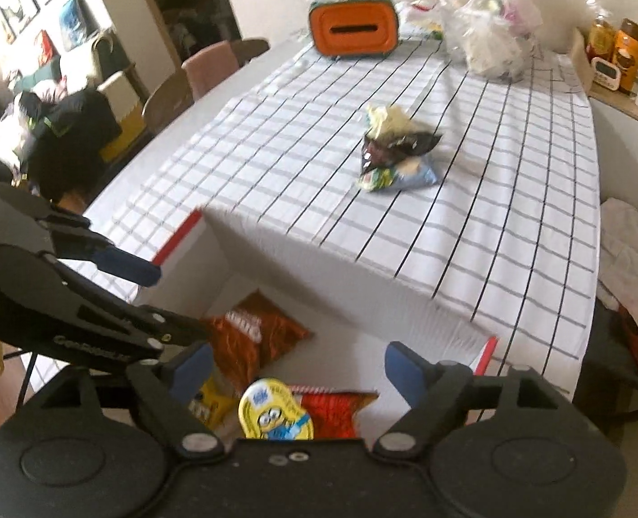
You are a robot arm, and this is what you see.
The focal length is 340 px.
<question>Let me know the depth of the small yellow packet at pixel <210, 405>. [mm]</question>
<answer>262 millimeters</answer>
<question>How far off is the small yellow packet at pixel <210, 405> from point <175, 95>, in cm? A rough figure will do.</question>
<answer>82 centimeters</answer>
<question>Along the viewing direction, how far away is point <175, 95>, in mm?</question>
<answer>771 millimeters</answer>
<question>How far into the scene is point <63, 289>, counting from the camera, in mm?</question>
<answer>103 millimeters</answer>
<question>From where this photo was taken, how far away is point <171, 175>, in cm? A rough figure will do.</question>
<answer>52 centimeters</answer>
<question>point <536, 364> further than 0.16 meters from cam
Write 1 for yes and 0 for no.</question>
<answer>1</answer>
